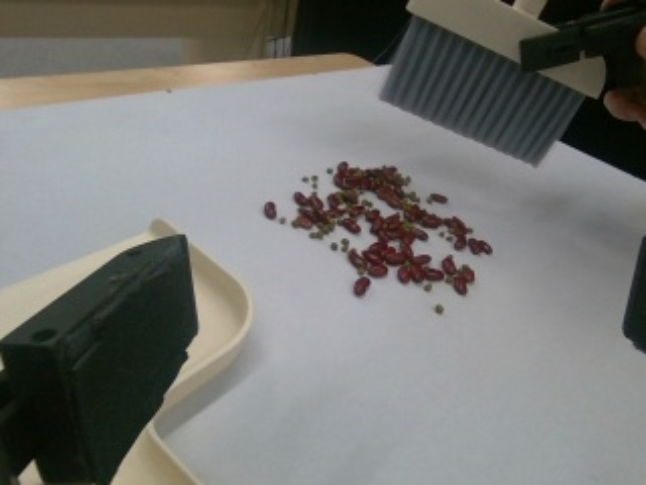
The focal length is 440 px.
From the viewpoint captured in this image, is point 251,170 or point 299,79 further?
point 299,79

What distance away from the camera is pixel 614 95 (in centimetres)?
32.9

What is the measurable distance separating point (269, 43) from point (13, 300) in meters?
1.807

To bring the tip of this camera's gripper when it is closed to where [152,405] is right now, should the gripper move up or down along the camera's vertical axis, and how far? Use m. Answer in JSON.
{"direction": "down", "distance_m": 0.020}

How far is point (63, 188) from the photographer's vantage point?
28.8cm

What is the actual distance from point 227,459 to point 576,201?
413 mm

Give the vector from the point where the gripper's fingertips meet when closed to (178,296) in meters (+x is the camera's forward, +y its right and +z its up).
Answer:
(-0.030, -0.046, -0.002)

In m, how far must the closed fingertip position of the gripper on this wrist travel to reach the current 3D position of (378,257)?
0.177

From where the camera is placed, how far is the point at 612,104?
13.13 inches

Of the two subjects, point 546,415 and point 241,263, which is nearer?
point 546,415

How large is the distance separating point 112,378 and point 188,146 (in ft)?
1.035

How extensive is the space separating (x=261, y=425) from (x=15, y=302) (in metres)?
0.127

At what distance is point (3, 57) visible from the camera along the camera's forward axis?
1.318 metres

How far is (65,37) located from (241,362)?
5.091 feet

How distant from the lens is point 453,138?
1.609 feet

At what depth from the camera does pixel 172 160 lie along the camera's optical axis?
33.8 cm

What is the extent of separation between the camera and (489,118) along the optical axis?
1.112 feet

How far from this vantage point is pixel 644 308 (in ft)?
0.261

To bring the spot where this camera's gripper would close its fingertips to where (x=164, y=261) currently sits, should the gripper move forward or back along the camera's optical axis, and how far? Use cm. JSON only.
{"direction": "back", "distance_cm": 3.3}

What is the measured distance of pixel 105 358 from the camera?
65 mm

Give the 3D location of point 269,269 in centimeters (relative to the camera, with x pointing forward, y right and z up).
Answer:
(26.5, -3.1, -1.6)

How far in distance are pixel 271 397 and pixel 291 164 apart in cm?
21.5

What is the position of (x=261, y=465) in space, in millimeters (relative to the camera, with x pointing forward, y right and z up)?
(176, -24, -88)

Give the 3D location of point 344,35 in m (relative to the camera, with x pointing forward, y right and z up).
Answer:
(1.426, 0.072, 0.676)

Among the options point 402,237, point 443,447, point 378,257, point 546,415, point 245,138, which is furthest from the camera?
point 245,138

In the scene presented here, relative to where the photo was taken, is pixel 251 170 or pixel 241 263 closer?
pixel 241 263

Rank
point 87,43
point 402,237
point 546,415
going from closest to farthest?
point 546,415 → point 402,237 → point 87,43
